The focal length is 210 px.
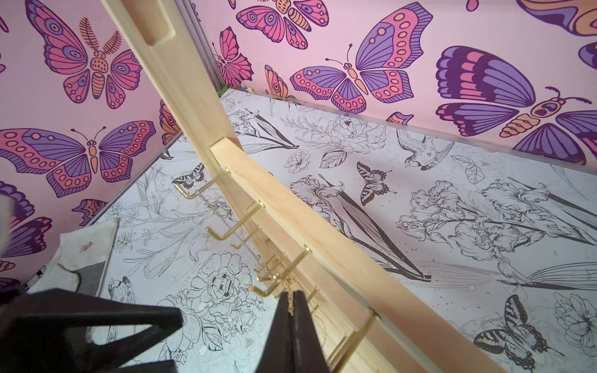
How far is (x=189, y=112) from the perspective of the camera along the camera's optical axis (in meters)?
0.131

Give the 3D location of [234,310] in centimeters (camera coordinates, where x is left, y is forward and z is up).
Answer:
(10.4, 34.6, -18.7)

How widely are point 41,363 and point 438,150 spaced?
554mm

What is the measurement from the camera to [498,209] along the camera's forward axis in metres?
0.370

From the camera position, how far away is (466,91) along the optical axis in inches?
16.13

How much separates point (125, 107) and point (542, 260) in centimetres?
87.6

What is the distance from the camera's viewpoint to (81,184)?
20.00 inches

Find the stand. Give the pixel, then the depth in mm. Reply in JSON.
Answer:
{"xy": [321, 233], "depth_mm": 105}

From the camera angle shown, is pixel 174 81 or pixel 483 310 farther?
pixel 483 310

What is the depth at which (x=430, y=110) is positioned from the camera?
46.7cm

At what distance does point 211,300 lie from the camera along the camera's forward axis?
35.9 centimetres

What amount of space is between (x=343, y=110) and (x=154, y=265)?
1.785 feet

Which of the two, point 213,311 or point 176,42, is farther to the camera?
point 213,311

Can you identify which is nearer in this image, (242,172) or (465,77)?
(242,172)

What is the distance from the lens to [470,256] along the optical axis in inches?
13.34

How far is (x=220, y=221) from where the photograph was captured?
437mm

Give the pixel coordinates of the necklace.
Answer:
[284, 280]

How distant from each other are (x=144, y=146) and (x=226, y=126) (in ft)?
2.004

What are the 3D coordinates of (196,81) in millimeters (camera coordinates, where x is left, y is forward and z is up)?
(61, 125, 59)
